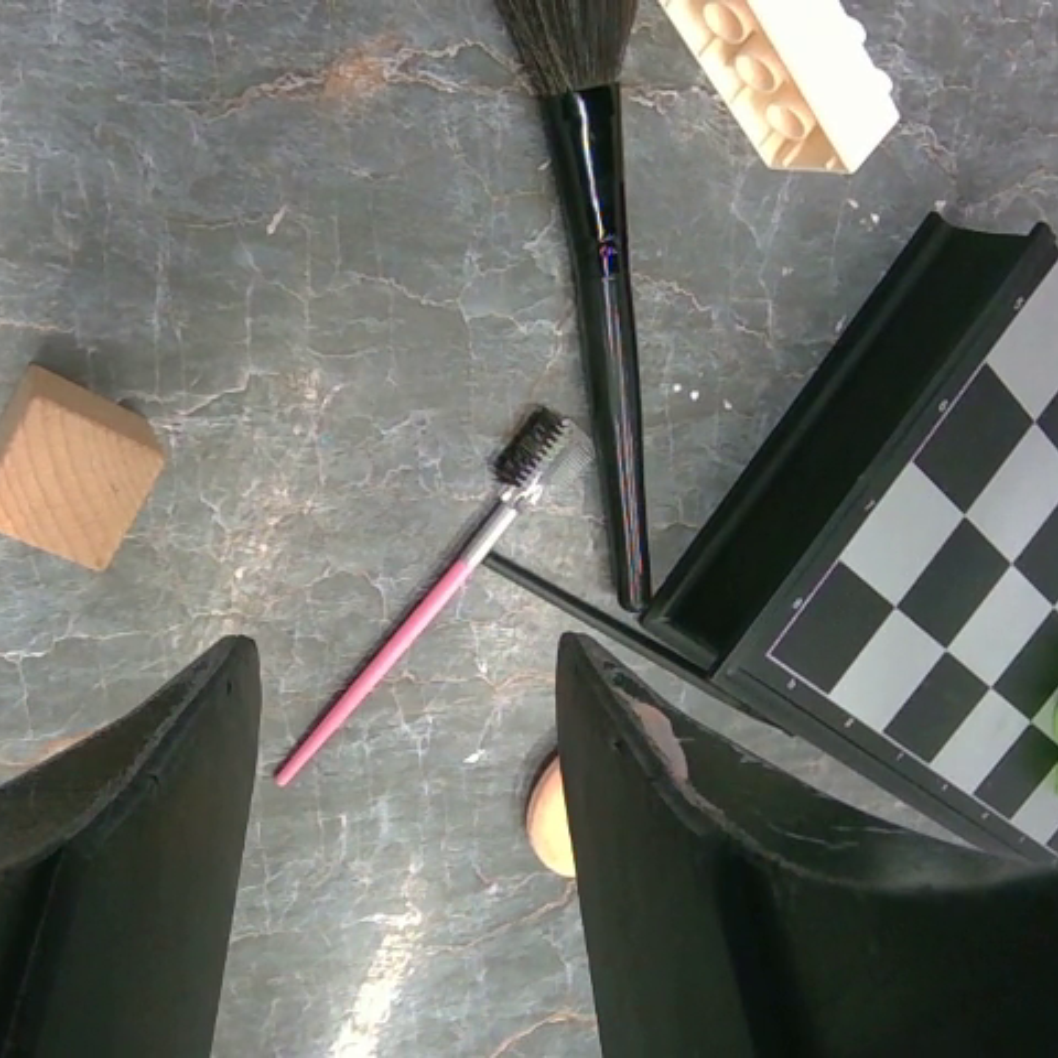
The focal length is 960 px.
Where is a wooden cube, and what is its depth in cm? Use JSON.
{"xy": [67, 468], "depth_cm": 19.6}
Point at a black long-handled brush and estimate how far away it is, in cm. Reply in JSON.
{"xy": [585, 131], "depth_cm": 23.0}
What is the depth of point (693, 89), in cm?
24.9
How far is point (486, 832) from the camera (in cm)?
32.1
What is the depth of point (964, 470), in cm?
28.9
